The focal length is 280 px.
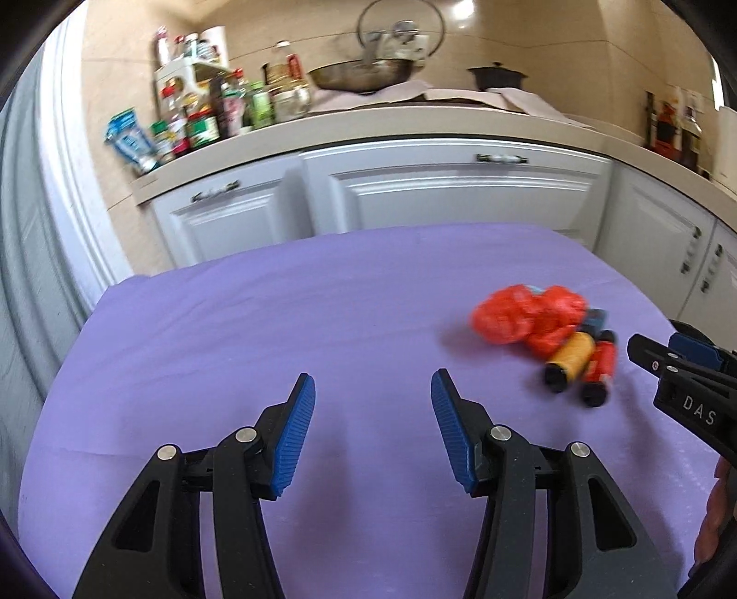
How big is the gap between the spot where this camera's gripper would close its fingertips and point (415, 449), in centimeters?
5.7

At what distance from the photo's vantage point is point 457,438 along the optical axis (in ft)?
0.269

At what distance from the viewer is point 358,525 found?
11.6 centimetres

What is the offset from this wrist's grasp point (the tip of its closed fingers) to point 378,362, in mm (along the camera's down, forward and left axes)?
(4, 74, -5)

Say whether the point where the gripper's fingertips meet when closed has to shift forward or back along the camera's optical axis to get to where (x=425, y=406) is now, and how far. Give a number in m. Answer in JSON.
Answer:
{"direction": "forward", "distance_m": 0.042}

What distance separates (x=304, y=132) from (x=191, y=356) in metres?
0.444

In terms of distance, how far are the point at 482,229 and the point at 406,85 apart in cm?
45.4

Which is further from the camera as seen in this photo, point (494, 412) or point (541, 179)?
point (541, 179)

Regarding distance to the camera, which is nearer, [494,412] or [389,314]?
[494,412]

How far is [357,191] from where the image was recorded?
51.1 centimetres

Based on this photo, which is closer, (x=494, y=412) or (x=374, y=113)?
(x=494, y=412)

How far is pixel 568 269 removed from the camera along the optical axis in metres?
0.271

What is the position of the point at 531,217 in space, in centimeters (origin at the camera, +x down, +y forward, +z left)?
(-22.0, 57.2, -38.1)

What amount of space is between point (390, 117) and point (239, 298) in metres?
0.428

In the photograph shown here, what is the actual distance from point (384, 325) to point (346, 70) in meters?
0.687

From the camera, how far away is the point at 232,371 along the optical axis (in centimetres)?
20.8

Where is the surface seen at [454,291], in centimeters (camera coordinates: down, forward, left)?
(-1.7, 26.0, -7.8)

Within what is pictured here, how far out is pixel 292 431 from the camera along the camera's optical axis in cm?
8.7

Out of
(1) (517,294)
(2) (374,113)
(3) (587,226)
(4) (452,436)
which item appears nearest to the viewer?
(4) (452,436)

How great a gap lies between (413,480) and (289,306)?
194mm

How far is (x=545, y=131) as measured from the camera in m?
0.462

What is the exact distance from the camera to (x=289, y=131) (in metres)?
0.444

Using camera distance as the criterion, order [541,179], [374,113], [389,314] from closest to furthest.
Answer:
[389,314] < [374,113] < [541,179]

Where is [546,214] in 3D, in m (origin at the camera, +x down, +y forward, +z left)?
(-0.234, 0.569, -0.428)

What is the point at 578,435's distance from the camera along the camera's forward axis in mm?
133

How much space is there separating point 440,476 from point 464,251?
25.1cm

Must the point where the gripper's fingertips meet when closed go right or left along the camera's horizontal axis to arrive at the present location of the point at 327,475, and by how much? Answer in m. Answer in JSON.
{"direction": "left", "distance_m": 0.025}
